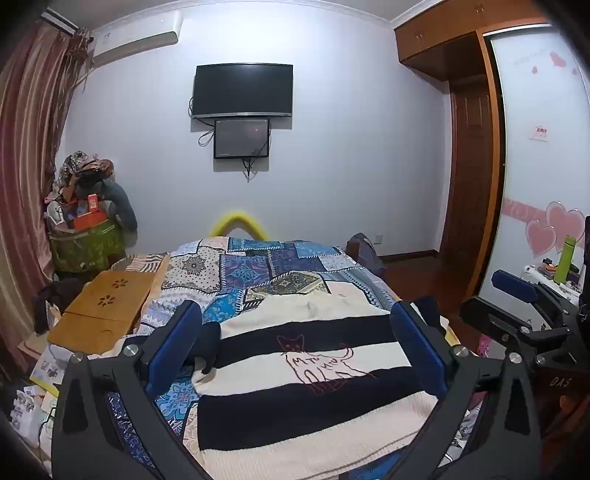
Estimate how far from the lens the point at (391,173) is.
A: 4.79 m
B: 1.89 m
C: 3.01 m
B
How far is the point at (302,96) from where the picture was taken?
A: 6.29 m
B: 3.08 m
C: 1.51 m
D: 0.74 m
C
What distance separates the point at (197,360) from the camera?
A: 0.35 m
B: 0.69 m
A
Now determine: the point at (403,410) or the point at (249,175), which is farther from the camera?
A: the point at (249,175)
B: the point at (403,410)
A
